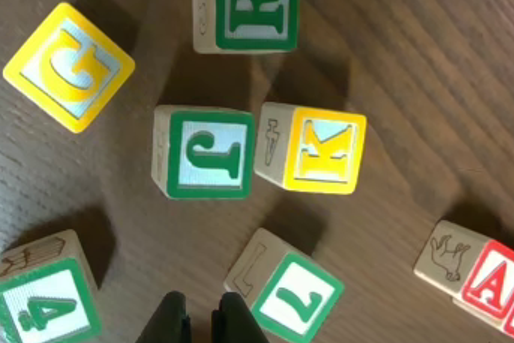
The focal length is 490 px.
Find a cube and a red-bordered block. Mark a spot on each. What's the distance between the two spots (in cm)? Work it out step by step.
Cube: pixel (309, 150), depth ≈ 17.4 cm
Red-bordered block: pixel (502, 268), depth ≈ 20.6 cm
Difference across the image ≈ 10.4 cm
Depth difference = 20.6 − 17.4 = 3.2 cm
Distance = √(difference across the image² + depth difference²) = √(10.4² + 3.2²) = 10.9 cm
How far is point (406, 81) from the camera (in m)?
0.215
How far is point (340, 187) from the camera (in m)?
0.180
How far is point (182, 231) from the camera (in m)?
0.198
